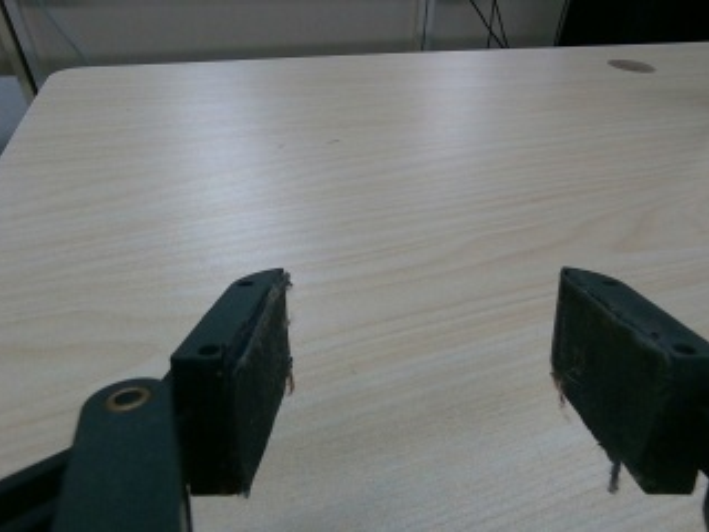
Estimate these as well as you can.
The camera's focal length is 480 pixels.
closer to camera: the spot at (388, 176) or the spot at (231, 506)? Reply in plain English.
The spot at (231, 506) is closer.
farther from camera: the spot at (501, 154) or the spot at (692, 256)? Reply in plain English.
The spot at (501, 154) is more distant.
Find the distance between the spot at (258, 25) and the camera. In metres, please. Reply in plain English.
I'd estimate 1.411 meters.
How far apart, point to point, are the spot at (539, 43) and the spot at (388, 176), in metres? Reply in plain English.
About 1.688 meters.
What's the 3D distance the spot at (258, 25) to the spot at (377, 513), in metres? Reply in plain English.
roughly 1.521 meters
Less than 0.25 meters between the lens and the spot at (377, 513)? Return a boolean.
true
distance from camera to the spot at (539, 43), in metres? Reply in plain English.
About 1.660 meters.
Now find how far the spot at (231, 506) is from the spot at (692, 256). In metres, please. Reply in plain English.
approx 0.233 meters
